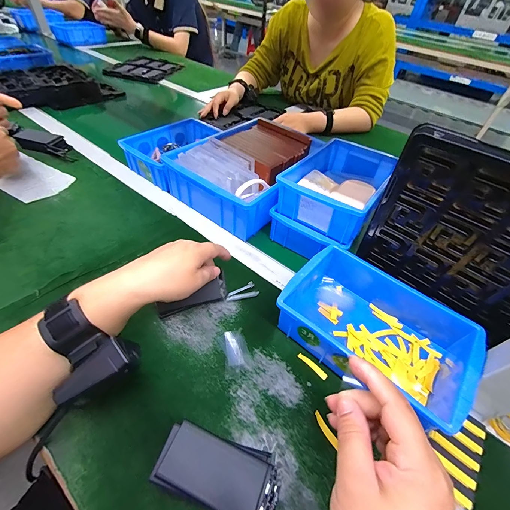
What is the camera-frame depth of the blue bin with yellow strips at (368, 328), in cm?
32.0
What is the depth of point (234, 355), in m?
0.317
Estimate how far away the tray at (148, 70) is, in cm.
106.4
